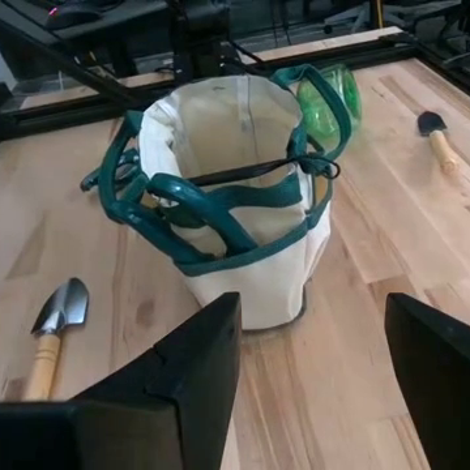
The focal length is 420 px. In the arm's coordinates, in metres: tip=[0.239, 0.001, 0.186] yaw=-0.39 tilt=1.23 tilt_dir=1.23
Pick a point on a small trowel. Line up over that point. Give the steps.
Small trowel: at (65, 307)
Spot straight below the gripper: below the picture
Gap right in the picture ≈ -0.242 m
Gap up in the picture ≈ 0.184 m
Picture right, in the arm's axes = (cos(yaw), sin(yaw)) = (cos(-0.39), sin(-0.39)) = (0.925, -0.380)
Picture up, in the arm's axes = (-sin(yaw), cos(yaw)) = (0.380, 0.925)
Move = gap right * picture right + gap up * picture up = -0.242 * (0.925, -0.380) + 0.184 * (0.380, 0.925) = (-0.154, 0.262) m
Target = tip + move = (0.239, 0.001) + (-0.154, 0.262) = (0.085, 0.263) m
Length of the move = sqrt((-0.154)^2 + 0.262^2) = 0.304 m
Lined up before the move (within 0.02 m)? 0.304 >= 0.02, so no
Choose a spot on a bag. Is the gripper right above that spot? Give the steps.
Bag: at (222, 189)
Spot straight below the gripper: below the picture
Gap right in the picture ≈ -0.053 m
Gap up in the picture ≈ 0.139 m
Picture right, in the arm's axes = (cos(yaw), sin(yaw)) = (cos(-0.39), sin(-0.39)) = (0.925, -0.380)
Picture up, in the arm's axes = (-sin(yaw), cos(yaw)) = (0.380, 0.925)
Move = gap right * picture right + gap up * picture up = -0.053 * (0.925, -0.380) + 0.139 * (0.380, 0.925) = (0.004, 0.149) m
Target = tip + move = (0.239, 0.001) + (0.004, 0.149) = (0.243, 0.150) m
Length of the move = sqrt(0.004^2 + 0.149^2) = 0.149 m
Lined up (within 0.02 m)? 0.149 >= 0.02, so no
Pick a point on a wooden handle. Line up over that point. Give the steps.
Wooden handle: at (445, 154)
Spot straight below the gripper: below the picture
Gap right in the picture ≈ 0.159 m
Gap up in the picture ≈ 0.371 m
Picture right, in the arm's axes = (cos(yaw), sin(yaw)) = (cos(-0.39), sin(-0.39)) = (0.925, -0.380)
Picture up, in the arm's axes = (-sin(yaw), cos(yaw)) = (0.380, 0.925)
Move = gap right * picture right + gap up * picture up = 0.159 * (0.925, -0.380) + 0.371 * (0.380, 0.925) = (0.288, 0.283) m
Target = tip + move = (0.239, 0.001) + (0.288, 0.283) = (0.527, 0.284) m
Length of the move = sqrt(0.288^2 + 0.283^2) = 0.404 m
Lined up before the move (within 0.02 m)? 0.404 >= 0.02, so no
